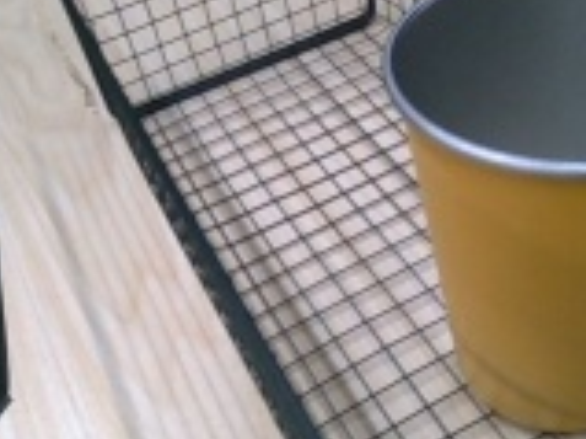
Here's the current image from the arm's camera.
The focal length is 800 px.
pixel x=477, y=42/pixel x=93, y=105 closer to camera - pixel x=477, y=42
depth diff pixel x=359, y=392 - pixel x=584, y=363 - 5.6 cm
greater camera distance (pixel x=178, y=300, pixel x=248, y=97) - pixel x=248, y=97
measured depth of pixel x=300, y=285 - 29.3 cm
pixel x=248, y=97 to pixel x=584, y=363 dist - 22.6 cm
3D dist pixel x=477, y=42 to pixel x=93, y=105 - 24.1 cm
